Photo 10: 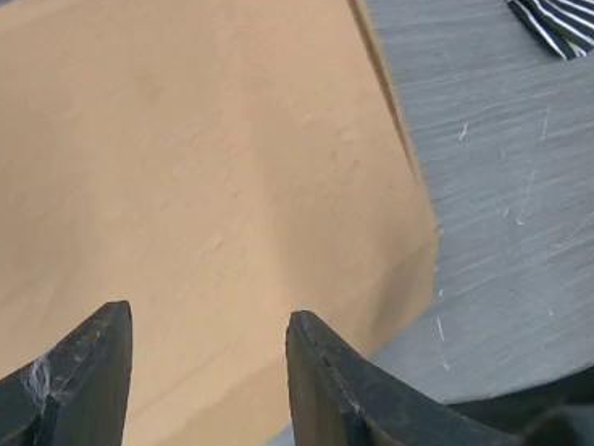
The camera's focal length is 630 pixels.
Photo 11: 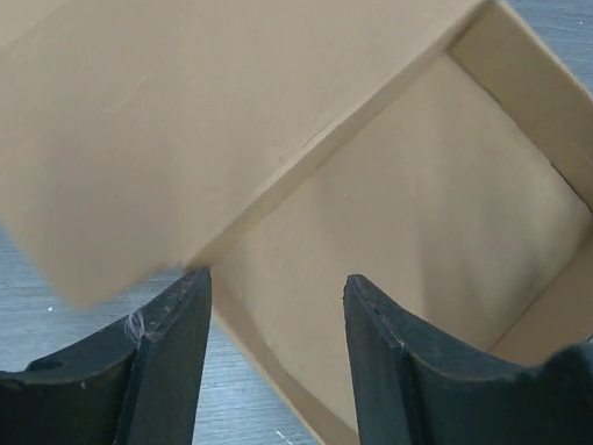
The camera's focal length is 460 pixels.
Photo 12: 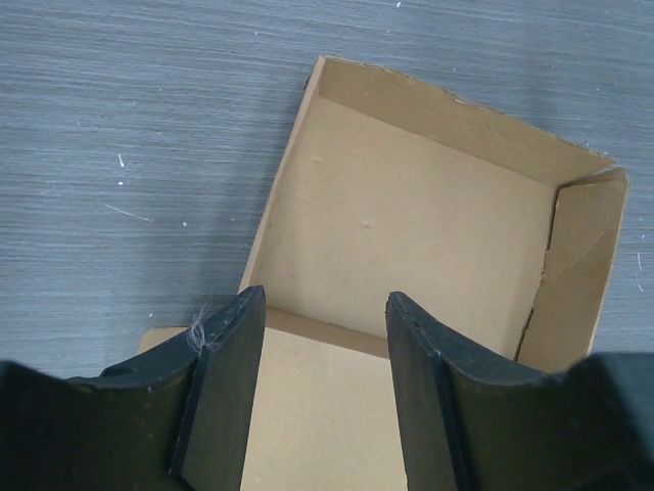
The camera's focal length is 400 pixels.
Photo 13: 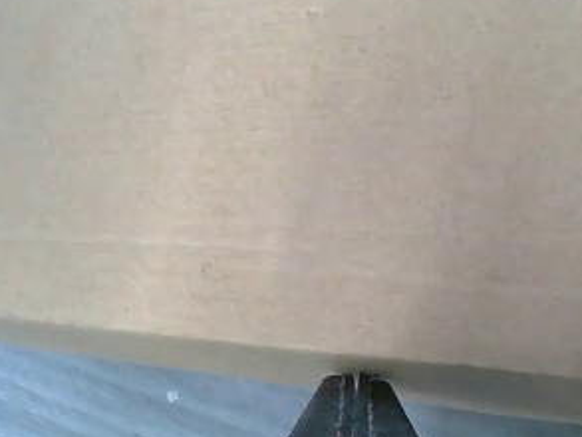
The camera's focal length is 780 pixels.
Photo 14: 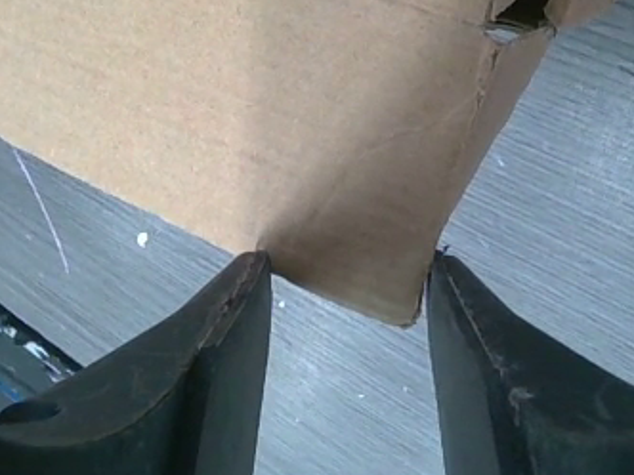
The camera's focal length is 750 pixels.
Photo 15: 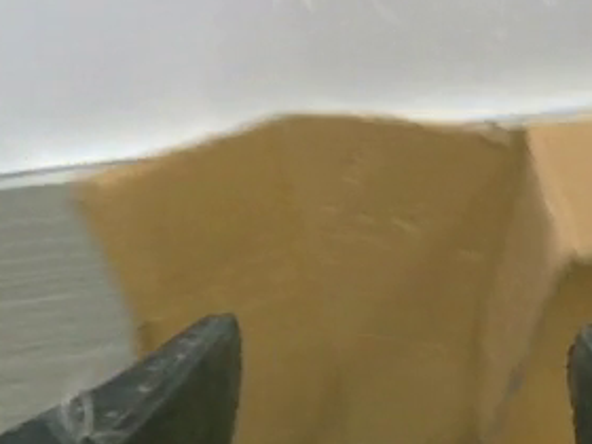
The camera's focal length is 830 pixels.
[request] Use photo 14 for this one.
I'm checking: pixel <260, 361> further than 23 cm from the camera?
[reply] no
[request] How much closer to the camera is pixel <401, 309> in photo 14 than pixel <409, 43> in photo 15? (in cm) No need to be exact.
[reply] 30 cm
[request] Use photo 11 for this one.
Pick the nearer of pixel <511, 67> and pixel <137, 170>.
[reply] pixel <137, 170>
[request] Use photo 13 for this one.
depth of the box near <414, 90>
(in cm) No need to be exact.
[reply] 12 cm
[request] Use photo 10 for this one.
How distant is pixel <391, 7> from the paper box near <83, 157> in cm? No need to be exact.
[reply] 25 cm
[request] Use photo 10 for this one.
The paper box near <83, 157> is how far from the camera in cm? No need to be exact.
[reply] 24 cm
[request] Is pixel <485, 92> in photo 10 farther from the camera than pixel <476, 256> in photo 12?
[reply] yes
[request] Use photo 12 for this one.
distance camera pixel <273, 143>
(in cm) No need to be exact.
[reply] 33 cm
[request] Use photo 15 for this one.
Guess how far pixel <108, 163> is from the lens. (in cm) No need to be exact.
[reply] 49 cm
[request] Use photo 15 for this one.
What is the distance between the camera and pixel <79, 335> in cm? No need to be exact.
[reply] 41 cm
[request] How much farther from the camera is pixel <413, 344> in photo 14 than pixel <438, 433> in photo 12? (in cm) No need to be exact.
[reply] 21 cm
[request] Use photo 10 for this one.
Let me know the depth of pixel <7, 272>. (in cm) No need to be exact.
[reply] 22 cm
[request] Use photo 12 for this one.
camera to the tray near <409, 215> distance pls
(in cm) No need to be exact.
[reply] 34 cm
